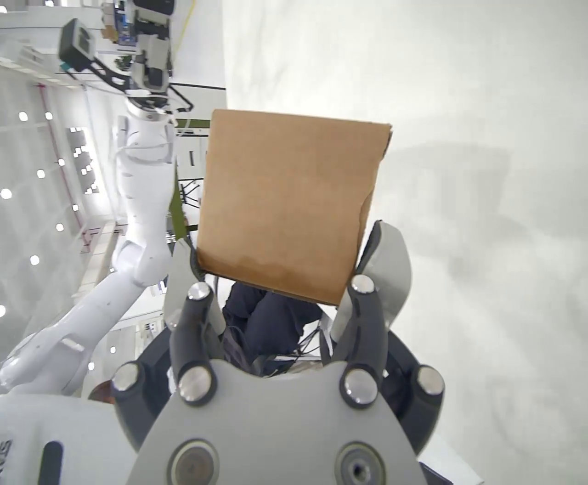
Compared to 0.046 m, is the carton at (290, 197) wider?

Yep

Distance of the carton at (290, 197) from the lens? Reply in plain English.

The camera sees the carton at (290, 197) at a depth of 0.102 m.

